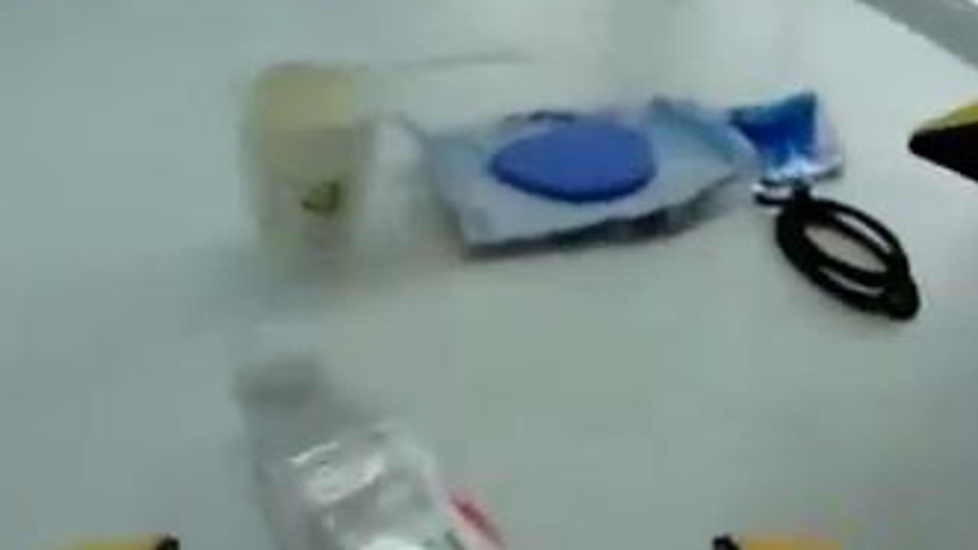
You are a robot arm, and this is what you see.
Would swinging the camera left bring the paper cup closer to the middle of the image?
Yes
A hand sweeping in sideways from the left side of the frame would come level with which one first, the blue disc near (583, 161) or the paper cup?
The paper cup
